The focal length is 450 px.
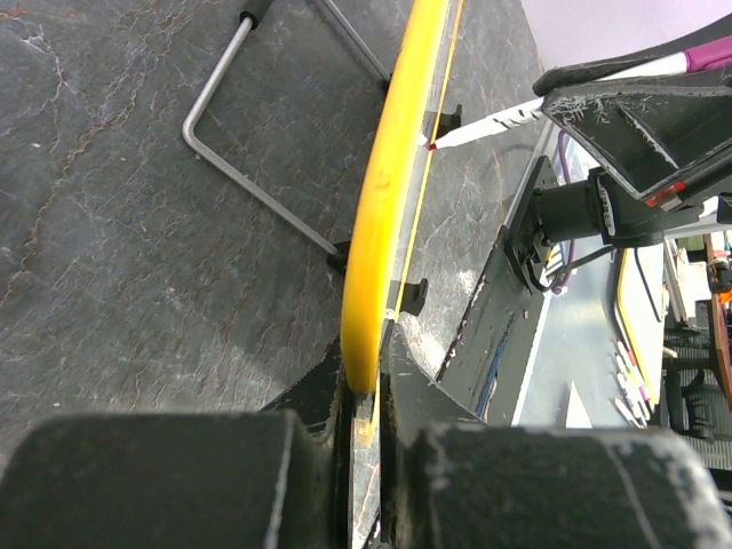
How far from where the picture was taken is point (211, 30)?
223mm

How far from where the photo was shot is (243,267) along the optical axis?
0.720 ft

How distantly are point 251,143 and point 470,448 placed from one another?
227 mm

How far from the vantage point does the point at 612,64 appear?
0.221 m

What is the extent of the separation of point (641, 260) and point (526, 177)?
20.26 inches

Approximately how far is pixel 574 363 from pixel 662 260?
0.713 m

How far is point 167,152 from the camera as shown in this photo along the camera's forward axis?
197 mm

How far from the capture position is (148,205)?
0.615 ft

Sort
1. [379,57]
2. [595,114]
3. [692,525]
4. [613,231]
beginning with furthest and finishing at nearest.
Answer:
1. [613,231]
2. [379,57]
3. [595,114]
4. [692,525]

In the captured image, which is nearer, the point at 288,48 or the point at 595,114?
the point at 595,114

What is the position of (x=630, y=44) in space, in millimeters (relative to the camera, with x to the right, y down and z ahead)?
(359, -322, 617)

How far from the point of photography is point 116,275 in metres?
0.175

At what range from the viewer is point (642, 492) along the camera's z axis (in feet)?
0.098

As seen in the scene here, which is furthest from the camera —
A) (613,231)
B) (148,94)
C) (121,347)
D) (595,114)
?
(613,231)

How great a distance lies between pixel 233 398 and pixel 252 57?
17.8cm

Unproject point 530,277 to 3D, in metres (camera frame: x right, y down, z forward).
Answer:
(0.167, 0.002, 0.477)

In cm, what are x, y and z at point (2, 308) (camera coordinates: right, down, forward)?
(-12.2, 1.1, 14.7)

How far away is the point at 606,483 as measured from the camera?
0.099 feet

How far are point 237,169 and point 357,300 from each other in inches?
6.48

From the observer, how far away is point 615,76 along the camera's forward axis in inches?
8.52

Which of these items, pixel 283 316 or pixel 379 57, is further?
pixel 379 57

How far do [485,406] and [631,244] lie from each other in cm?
22.9
